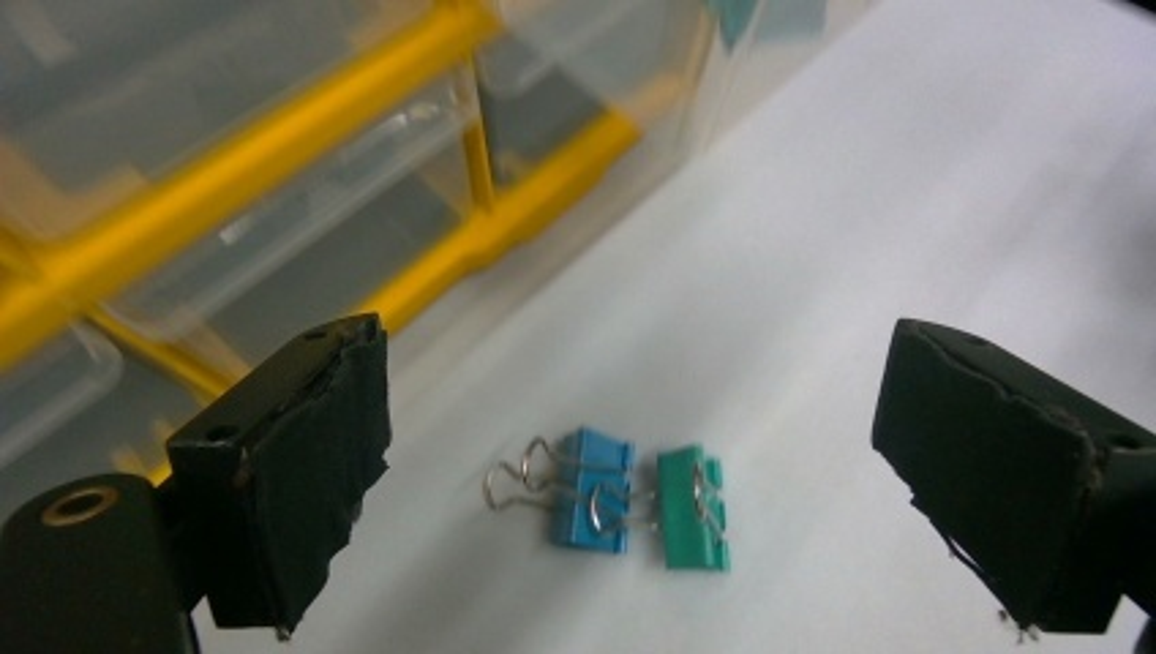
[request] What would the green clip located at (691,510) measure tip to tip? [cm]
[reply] About 4.2 centimeters
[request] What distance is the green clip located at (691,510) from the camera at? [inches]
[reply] About 8.3 inches
